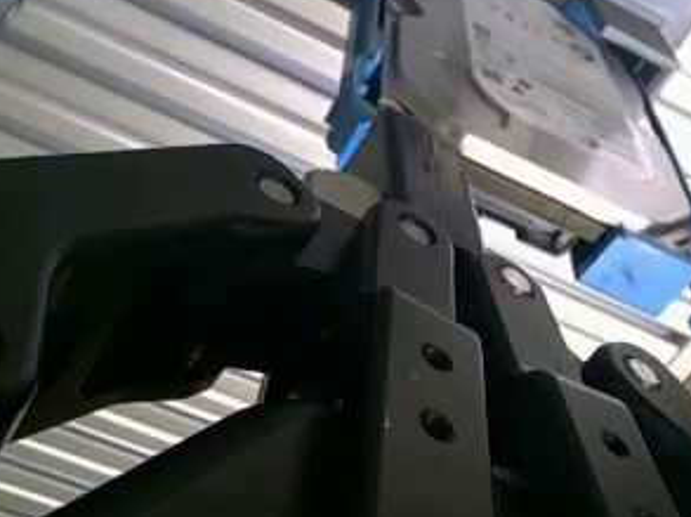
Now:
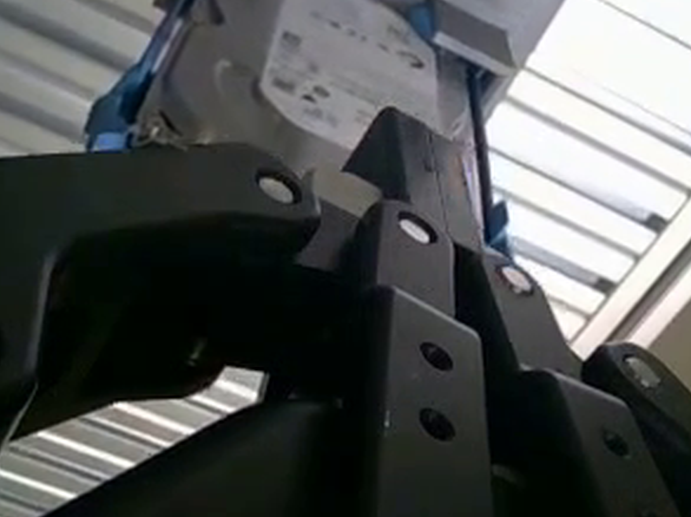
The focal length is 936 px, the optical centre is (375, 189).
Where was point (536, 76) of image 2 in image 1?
[680, 71]
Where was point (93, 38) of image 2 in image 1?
[239, 32]
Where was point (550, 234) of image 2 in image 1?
hidden
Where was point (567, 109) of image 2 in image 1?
out of view
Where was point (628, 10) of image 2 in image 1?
out of view
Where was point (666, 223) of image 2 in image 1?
out of view
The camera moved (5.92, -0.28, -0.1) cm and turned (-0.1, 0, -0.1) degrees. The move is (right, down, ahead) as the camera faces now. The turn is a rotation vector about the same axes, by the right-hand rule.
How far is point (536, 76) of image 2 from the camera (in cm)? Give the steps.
Same point in image 1: (680, 71)
Lens distortion: small
With the camera's turn undone = (680, 71) rotated by (0.1, 0, 0.1) degrees = (680, 70)
Disparity in x = 680 - 536 = 144 px
Pixels from centre = 680 - 375 = 305 px
Depth = (focal length × move right - pixels from centre × move ahead) / disparity = (936 × 5.92 - 305 × (-0.1)) / 144 = (5541.12 - (-30.5)) / 144 = 5571.62 / 144 = 38.7 cm
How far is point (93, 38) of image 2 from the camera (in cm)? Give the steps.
Same point in image 1: (239, 32)
Lens distortion: small
With the camera's turn undone = (239, 32) rotated by (0.1, 0, 0.1) degrees = (239, 30)
Disparity in x = 239 - 93 = 146 px
Pixels from centre = 239 - 375 = -136 px
Depth = (focal length × move right - pixels from centre × move ahead) / disparity = (936 × 5.92 - (-136) × (-0.1)) / 146 = (5541.12 - 13.6) / 146 = 5527.52 / 146 = 37.9 cm
